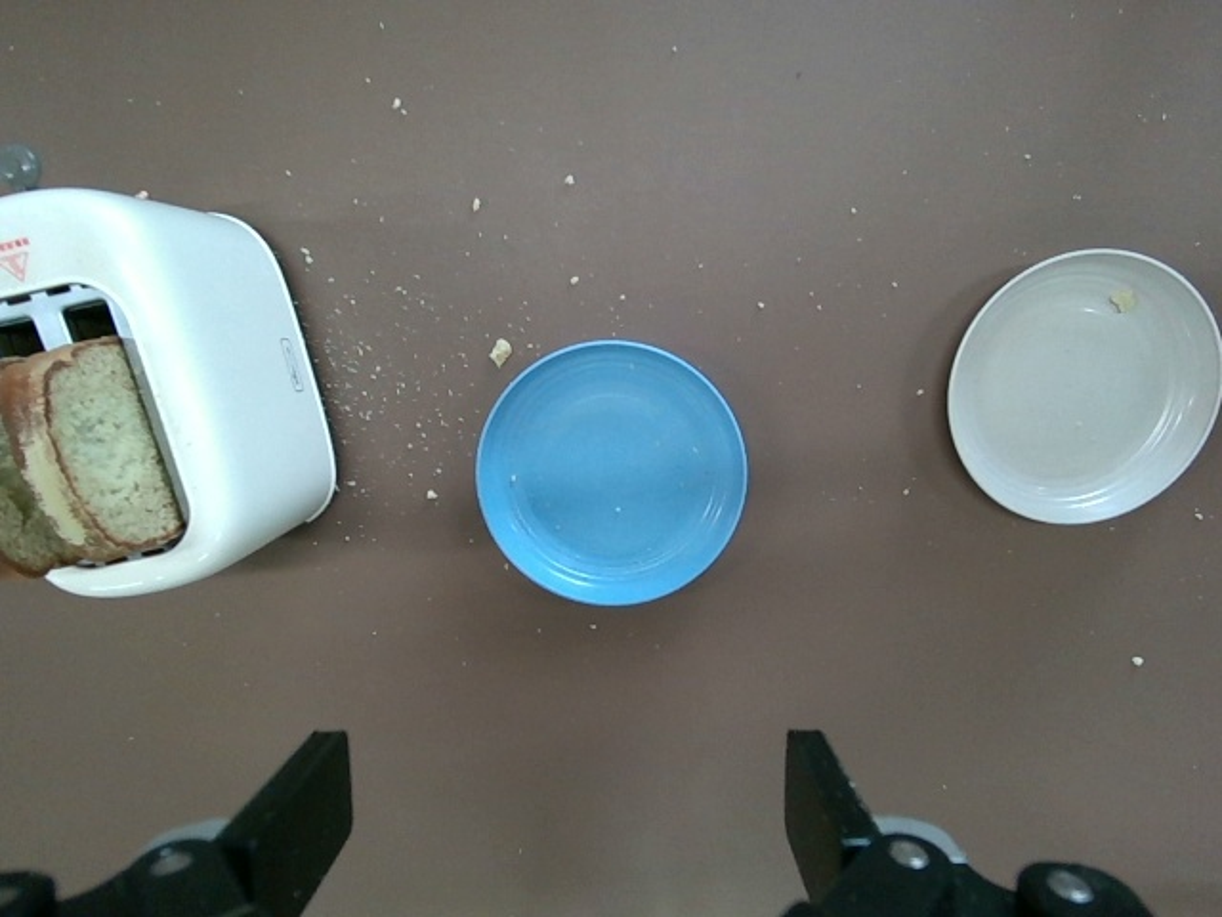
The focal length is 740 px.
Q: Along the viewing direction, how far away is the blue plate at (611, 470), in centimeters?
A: 55.7 centimeters
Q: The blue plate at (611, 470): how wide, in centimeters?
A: 19.9 centimeters
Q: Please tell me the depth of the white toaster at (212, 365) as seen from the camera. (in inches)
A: 16.3 inches
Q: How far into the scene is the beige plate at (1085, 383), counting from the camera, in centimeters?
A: 53.5 centimeters
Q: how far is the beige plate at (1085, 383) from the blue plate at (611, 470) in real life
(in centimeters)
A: 35.2 centimeters
